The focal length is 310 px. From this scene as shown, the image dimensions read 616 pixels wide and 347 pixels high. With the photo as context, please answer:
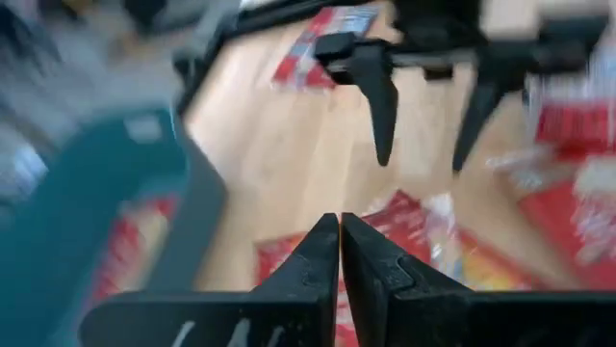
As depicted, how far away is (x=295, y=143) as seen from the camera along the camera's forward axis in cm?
38.0

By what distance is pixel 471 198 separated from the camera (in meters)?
0.261

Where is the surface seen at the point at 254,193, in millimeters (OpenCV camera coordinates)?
(-65, 19, 362)

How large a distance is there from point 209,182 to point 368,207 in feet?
0.547

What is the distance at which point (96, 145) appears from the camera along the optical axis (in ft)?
1.218

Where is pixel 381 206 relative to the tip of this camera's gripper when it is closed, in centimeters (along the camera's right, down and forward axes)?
(5.6, 0.9, 18.0)

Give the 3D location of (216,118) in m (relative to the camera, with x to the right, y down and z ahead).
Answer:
(-0.146, -0.090, 0.480)

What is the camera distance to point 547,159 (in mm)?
245

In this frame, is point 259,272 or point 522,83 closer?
point 522,83

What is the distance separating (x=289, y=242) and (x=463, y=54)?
216mm

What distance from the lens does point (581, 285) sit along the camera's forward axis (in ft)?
0.626

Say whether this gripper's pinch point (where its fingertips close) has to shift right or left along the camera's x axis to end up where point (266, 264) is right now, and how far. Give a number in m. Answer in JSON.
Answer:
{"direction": "left", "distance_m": 0.054}

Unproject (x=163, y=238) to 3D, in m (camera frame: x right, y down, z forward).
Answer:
(-0.128, 0.054, 0.270)

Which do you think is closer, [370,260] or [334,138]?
[370,260]

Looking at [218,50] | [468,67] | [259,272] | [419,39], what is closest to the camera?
[419,39]

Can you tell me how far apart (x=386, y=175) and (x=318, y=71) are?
0.196 m

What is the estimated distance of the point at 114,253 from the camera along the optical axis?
376 millimetres

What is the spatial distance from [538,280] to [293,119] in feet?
0.994

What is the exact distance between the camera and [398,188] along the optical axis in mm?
293

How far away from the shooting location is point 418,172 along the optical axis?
29.5 cm

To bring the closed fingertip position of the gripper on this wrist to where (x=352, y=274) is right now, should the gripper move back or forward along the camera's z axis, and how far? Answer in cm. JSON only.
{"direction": "back", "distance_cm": 2.7}

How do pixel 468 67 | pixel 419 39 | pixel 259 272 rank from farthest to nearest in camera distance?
pixel 468 67, pixel 259 272, pixel 419 39

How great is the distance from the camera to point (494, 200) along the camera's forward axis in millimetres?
253

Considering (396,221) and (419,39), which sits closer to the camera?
(419,39)

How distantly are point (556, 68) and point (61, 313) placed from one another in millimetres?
497

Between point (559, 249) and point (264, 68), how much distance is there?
1.457 ft

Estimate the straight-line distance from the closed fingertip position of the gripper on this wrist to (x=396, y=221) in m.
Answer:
0.169
